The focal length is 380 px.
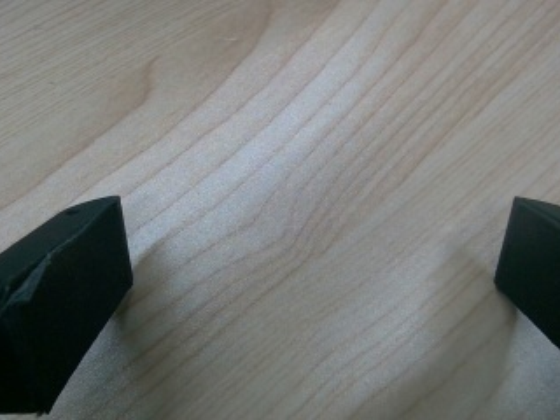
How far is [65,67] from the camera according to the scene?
15.7 centimetres

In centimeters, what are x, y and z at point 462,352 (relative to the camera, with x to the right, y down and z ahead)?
(5.7, 4.5, 11.8)

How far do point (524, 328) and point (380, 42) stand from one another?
12.4 centimetres

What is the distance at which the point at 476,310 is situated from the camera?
0.402ft

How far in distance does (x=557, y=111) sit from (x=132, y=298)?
0.580 ft

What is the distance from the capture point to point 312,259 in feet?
0.42

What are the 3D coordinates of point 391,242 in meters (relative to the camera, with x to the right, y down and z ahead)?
(0.038, 0.011, 0.131)

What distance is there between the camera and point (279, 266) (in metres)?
0.13

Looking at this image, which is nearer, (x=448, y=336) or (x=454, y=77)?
(x=448, y=336)

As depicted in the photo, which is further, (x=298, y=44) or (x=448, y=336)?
(x=298, y=44)

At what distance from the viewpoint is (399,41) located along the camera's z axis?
6.47 inches

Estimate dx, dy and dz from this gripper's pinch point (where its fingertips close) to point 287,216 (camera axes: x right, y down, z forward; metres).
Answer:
(-0.008, 0.000, 0.023)

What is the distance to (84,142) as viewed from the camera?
0.474 feet

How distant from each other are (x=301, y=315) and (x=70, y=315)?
6.9 cm

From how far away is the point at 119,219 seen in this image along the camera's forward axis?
0.09m

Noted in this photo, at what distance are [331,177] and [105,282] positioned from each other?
8.5 cm

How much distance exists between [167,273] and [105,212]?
0.05 m

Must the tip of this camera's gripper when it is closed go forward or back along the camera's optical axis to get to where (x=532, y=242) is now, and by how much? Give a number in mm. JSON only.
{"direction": "back", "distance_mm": 27}

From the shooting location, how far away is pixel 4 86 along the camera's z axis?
0.15 m

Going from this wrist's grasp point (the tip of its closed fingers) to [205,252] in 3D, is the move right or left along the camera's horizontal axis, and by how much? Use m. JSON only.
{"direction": "left", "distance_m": 0.036}

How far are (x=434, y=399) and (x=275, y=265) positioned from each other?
0.207ft

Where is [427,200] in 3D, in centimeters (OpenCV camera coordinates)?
(5.3, -0.3, 13.7)

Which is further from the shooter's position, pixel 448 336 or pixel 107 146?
pixel 107 146

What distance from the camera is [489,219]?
134 mm

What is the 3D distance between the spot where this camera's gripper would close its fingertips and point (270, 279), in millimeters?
29
